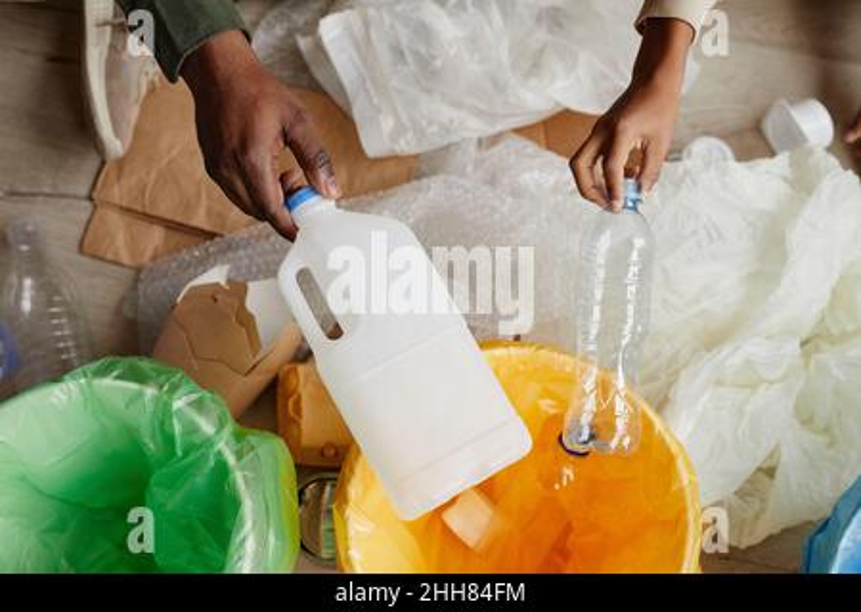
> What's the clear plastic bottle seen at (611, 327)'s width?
It's about 56 millimeters across.
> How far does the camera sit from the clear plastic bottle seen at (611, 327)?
It's about 1056 millimeters away.
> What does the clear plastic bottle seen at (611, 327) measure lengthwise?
Around 220 millimeters, longest side.
